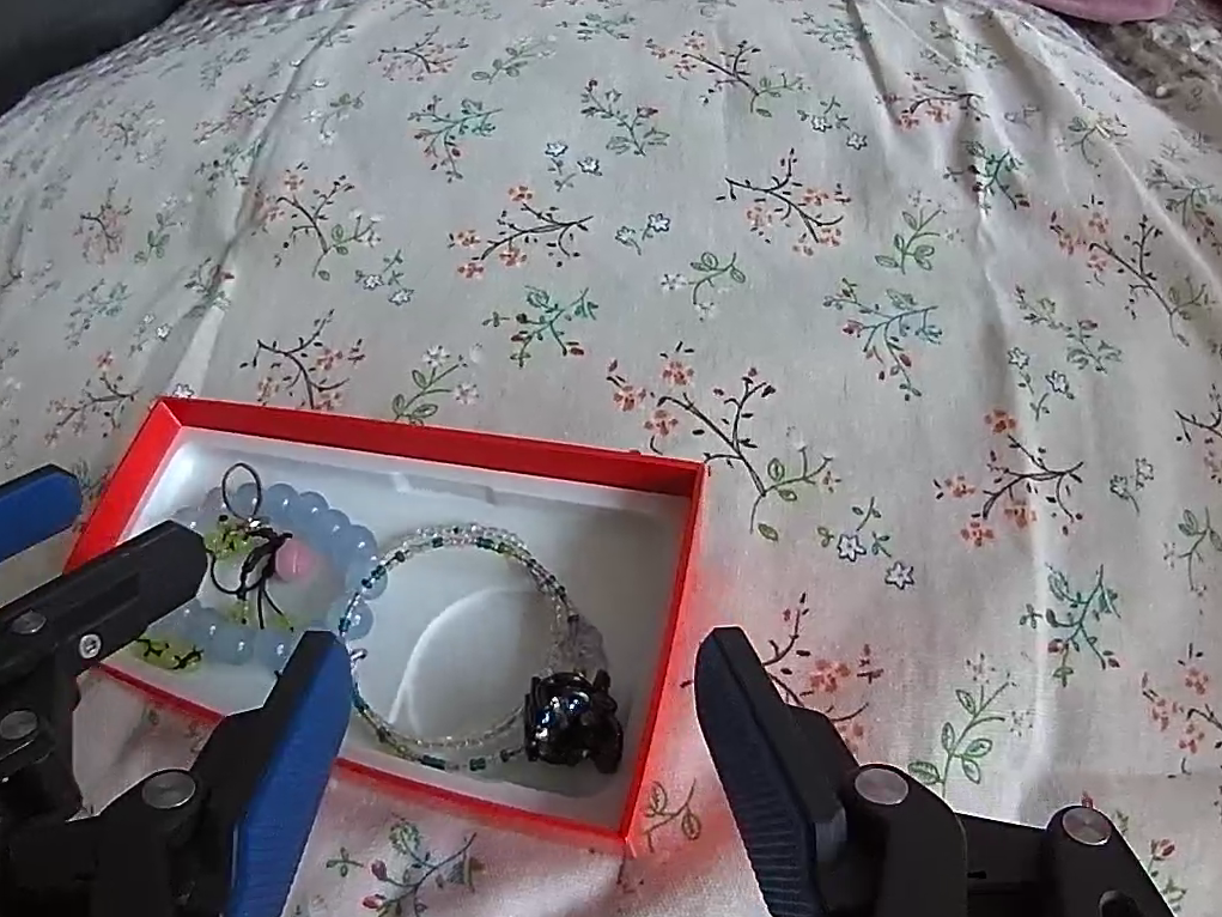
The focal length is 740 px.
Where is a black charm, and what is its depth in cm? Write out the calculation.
Location: (571, 723)
Endpoints: (524, 721), (619, 721)
Span in pixels = 619 − 524 = 95 px
Physical span ≈ 2.0 cm
Distance from the camera = focal length × physical span ÷ span in pixels = 740 × 2.0 ÷ 95 = 15.6 cm
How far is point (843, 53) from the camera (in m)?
0.31
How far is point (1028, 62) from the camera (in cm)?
28.2
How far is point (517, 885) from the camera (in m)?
0.17
